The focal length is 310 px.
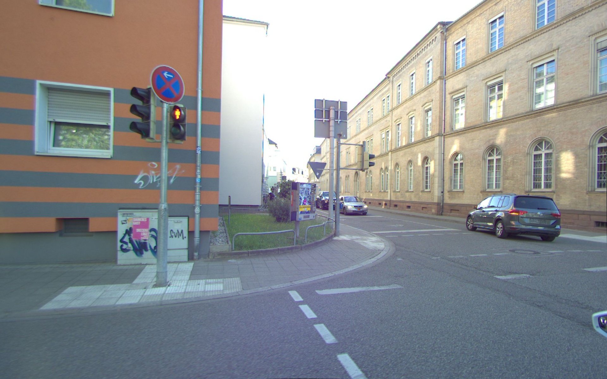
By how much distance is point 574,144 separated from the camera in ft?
49.1

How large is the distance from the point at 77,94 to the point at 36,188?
6.45ft

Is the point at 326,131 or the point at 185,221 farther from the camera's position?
the point at 326,131

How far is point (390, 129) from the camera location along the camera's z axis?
107ft

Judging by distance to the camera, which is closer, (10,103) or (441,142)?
(10,103)

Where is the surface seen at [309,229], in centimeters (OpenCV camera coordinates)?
(13, 117, 1007)

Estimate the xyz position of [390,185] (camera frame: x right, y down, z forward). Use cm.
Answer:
(882, -64, 3246)

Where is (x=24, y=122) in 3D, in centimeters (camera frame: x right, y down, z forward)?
(-532, -125, 589)

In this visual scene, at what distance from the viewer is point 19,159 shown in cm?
586

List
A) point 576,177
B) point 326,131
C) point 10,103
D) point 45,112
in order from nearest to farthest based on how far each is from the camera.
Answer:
point 10,103, point 45,112, point 326,131, point 576,177

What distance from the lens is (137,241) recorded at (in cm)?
630

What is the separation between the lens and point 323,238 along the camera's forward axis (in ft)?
31.7

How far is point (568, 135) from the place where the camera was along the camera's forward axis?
15236 mm

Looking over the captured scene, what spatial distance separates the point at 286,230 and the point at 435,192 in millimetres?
18369

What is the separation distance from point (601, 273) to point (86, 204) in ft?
33.8

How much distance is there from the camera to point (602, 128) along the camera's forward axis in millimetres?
14075

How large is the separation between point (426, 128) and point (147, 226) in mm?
24666

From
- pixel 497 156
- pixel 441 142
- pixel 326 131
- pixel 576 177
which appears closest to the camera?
pixel 326 131

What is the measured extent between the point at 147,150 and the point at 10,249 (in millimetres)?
3087

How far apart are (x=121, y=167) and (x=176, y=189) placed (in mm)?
1137

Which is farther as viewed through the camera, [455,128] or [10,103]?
[455,128]

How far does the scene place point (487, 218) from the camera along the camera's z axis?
12.5 m

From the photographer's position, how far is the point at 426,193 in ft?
82.8
